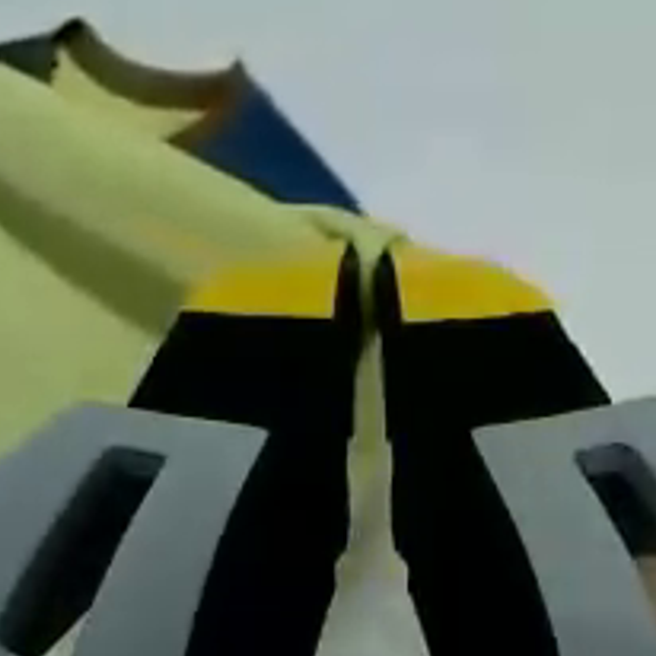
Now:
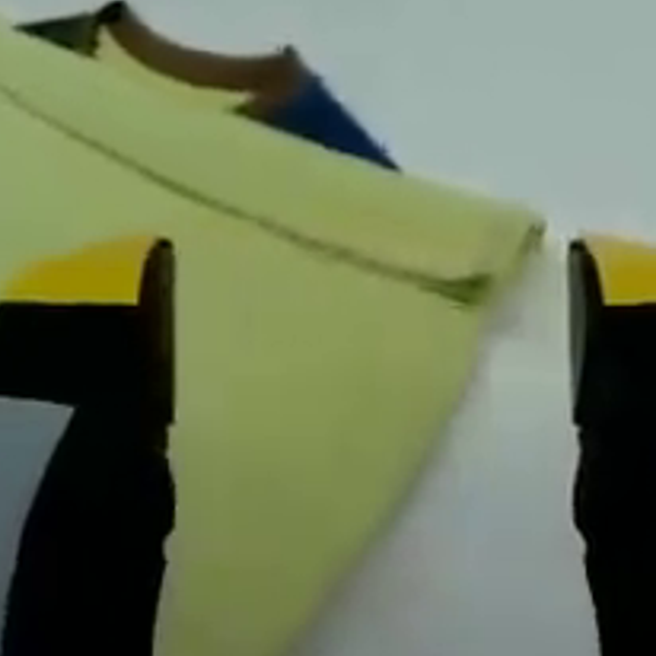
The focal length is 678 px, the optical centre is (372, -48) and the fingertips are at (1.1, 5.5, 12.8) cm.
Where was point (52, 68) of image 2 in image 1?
[3, 95]
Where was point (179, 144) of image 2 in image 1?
[94, 175]
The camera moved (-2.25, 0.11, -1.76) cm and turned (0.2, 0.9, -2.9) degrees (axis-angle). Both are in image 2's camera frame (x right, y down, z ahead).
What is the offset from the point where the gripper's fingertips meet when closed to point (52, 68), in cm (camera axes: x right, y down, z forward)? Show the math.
Match in image 1: (3, 95)
Lens distortion: too large to triangulate
Depth by eye ≈ 30.5 cm
Right of the camera ≈ -15.8 cm
Down from the camera ≈ 5.7 cm
Offset = (right, down, depth) − fingertips = (-15.8, 5.7, 30.5) − (1.1, 5.5, 12.8) = (-16.9, 0.2, 17.7) cm
Would the fingertips close on that exact spot? no
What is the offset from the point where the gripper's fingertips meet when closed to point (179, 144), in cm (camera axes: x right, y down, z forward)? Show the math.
Match in image 1: (94, 175)
Lens distortion: too large to triangulate
Depth by eye ≈ 24.9 cm
Right of the camera ≈ -7.5 cm
Down from the camera ≈ 7.5 cm
Offset = (right, down, depth) − fingertips = (-7.5, 7.5, 24.9) − (1.1, 5.5, 12.8) = (-8.6, 2.0, 12.1) cm
Would the fingertips close on that exact spot? no
